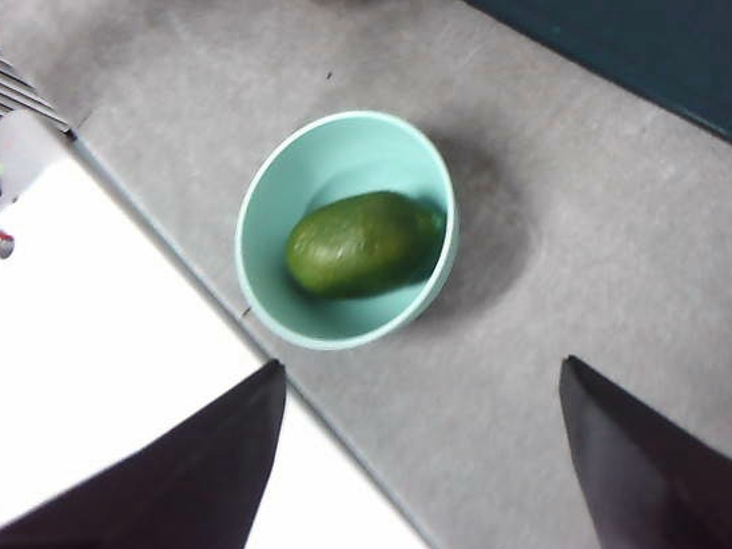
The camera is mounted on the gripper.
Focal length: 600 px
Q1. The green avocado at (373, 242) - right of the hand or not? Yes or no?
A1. No.

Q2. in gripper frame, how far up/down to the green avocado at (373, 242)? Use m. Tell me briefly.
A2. Shift 0.039 m down.

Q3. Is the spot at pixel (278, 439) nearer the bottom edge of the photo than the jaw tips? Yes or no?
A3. Yes.

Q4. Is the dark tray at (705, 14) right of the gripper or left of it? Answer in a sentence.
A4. Compared with the jaws, the dark tray at (705, 14) is off to the right.

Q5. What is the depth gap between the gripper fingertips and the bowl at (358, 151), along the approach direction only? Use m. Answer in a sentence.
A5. The approach depth from the fingertips to the bowl at (358, 151) is about 0.222 m.

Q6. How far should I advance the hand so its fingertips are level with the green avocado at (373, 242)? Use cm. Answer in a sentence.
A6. The fingertips would draw even with the green avocado at (373, 242) after a forward move of 16.9 cm.

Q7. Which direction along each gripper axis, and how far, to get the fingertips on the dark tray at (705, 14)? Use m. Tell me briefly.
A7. Shift 0.145 m right, 0.065 m up and 0.225 m forward.

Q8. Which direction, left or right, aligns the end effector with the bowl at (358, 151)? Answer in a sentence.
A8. To grasp the bowl at (358, 151), the jaws have to slide left.

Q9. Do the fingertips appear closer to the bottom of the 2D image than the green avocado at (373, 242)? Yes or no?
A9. Yes.

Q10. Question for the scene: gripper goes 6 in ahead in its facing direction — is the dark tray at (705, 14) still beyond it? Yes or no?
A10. Yes.

